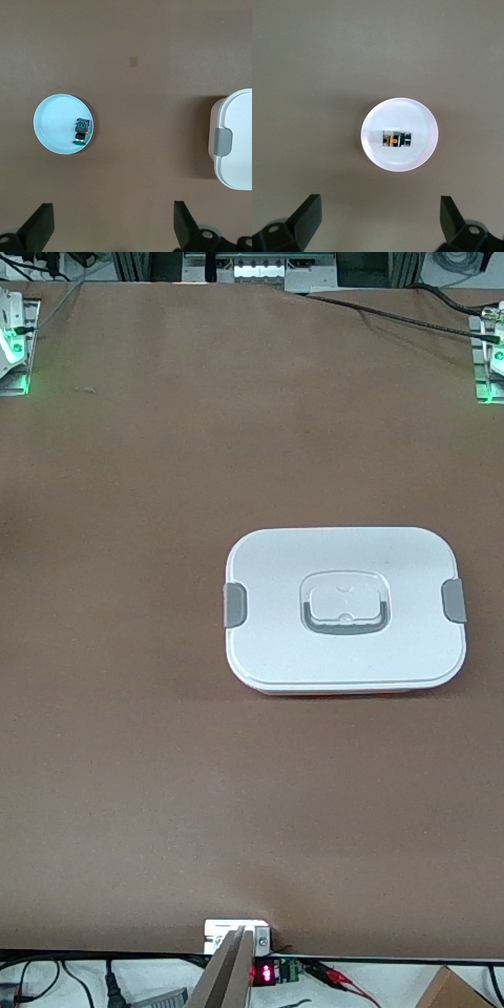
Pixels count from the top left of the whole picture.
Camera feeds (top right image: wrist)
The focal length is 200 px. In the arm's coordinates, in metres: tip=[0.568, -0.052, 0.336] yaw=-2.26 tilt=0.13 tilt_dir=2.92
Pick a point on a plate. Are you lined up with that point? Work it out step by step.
Plate: at (379, 152)
Spot straight below the gripper: (382, 120)
Offset right in the picture ≈ -0.008 m
Offset up in the picture ≈ -0.082 m
Picture right, in the arm's axes = (cos(yaw), sin(yaw)) = (cos(-2.26), sin(-2.26)) = (-0.636, -0.772)
Picture up, in the arm's axes = (-sin(yaw), cos(yaw)) = (0.772, -0.636)
Move = offset right * picture right + offset up * picture up = -0.008 * (-0.636, -0.772) + (-0.082) * (0.772, -0.636) = (-0.058, 0.058) m
Target = tip + move = (0.568, -0.052) + (-0.058, 0.058) = (0.510, 0.006) m
Length of the move = sqrt((-0.058)^2 + 0.058^2) = 0.082 m
Lined up (within 0.02 m)? 0.082 >= 0.02, so no
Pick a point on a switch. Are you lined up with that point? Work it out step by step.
Switch: at (397, 139)
Spot straight below the gripper: (382, 120)
Offset right in the picture ≈ 0.034 m
Offset up in the picture ≈ -0.039 m
Picture right, in the arm's axes = (cos(yaw), sin(yaw)) = (cos(-2.26), sin(-2.26)) = (-0.636, -0.772)
Picture up, in the arm's axes = (-sin(yaw), cos(yaw)) = (0.772, -0.636)
Move = offset right * picture right + offset up * picture up = 0.034 * (-0.636, -0.772) + (-0.039) * (0.772, -0.636) = (-0.052, -0.001) m
Target = tip + move = (0.568, -0.052) + (-0.052, -0.001) = (0.516, -0.053) m
Length of the move = sqrt((-0.052)^2 + (-0.001)^2) = 0.052 m
Lined up (within 0.02 m)? 0.052 >= 0.02, so no
